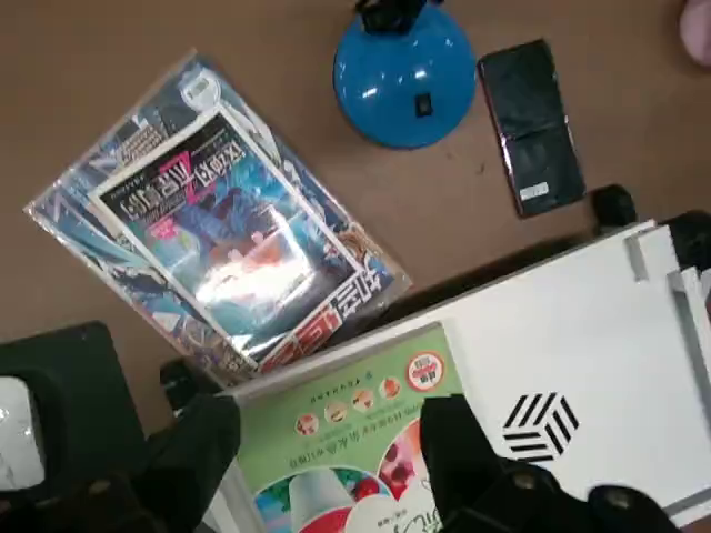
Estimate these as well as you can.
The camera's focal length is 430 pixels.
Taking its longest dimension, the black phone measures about 16.6cm.
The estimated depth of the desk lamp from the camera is 41.6cm.
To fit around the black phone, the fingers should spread 7.4cm.
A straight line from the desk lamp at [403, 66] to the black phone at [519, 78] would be 11.8cm long.
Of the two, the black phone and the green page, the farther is the black phone.
